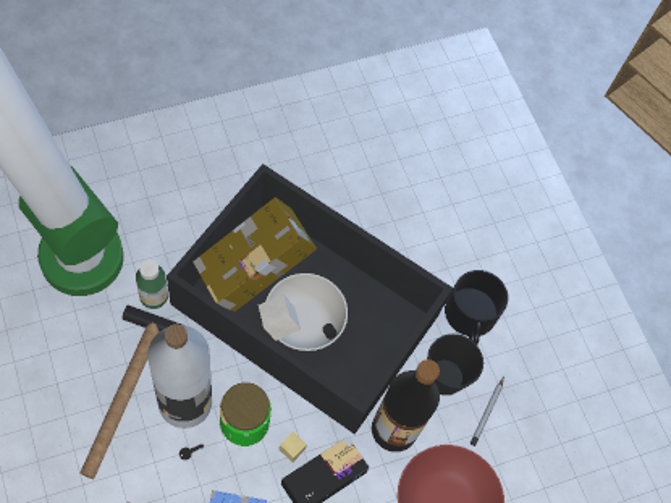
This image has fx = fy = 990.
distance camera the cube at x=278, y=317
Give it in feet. Looks like 5.2ft.
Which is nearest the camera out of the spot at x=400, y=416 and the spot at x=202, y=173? the spot at x=400, y=416
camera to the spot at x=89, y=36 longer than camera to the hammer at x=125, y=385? Yep.
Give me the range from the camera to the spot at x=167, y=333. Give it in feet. Looks like 4.3ft.
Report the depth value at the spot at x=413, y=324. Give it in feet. Depth: 5.6ft.
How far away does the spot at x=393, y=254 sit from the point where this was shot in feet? Somewhere near 5.3ft.
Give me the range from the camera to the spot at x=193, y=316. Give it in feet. Roughly 5.4ft.
